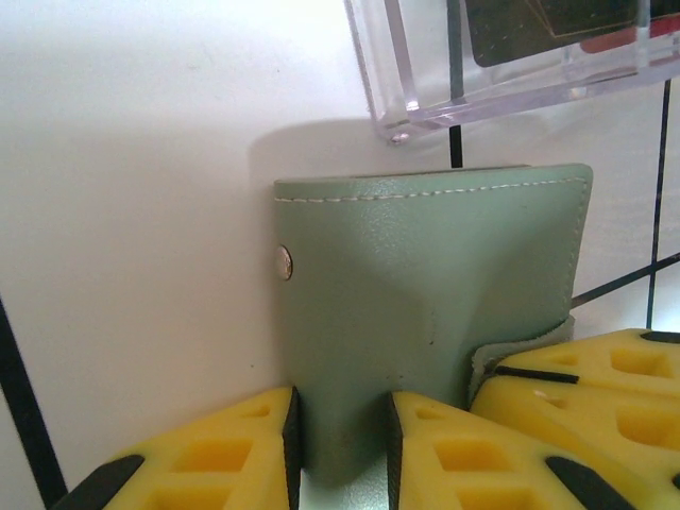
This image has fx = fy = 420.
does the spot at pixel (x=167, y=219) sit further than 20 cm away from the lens Nope
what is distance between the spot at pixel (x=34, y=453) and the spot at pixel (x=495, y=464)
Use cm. 7.8 cm
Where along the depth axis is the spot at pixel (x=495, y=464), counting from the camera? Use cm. 6.7 cm
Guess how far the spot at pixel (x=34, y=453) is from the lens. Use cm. 7.3 cm
